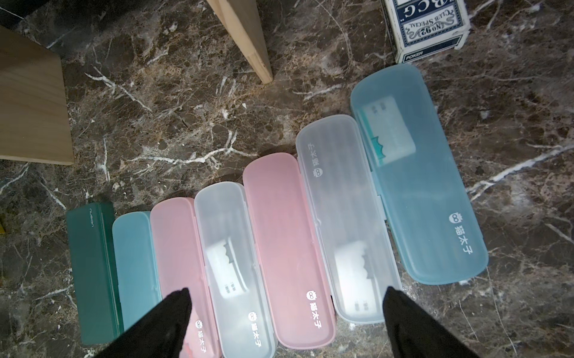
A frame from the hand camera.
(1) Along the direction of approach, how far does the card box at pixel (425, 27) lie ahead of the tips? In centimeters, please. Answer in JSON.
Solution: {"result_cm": 19.5}
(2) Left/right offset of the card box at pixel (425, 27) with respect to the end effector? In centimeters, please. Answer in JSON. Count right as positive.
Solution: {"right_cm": 14.6}
